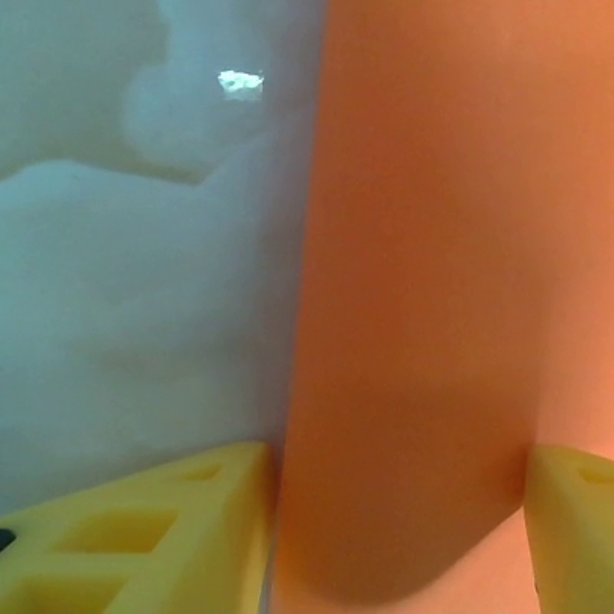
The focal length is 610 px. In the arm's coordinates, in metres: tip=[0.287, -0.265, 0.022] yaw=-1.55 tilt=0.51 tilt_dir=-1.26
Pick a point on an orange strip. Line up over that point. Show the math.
Orange strip: pixel (577, 69)
Where the gripper would land: (395, 464)
Error right in the picture ≈ 0.026 m
Error up in the picture ≈ 0.059 m
Picture right, in the arm's axes = (cos(yaw), sin(yaw)) = (cos(-1.55), sin(-1.55)) = (0.021, -1.000)
Picture up, in the arm's axes = (-sin(yaw), cos(yaw)) = (1.000, 0.021)
Move = error right * picture right + error up * picture up = 0.026 * (0.021, -1.000) + 0.059 * (1.000, 0.021) = (0.060, -0.025) m
Goal = tip + move = (0.287, -0.265) + (0.060, -0.025) = (0.347, -0.290) m
Length of the move = sqrt(0.060^2 + (-0.025)^2) = 0.065 m
Lined up already (within 0.02 m)? 0.065 >= 0.02, so no
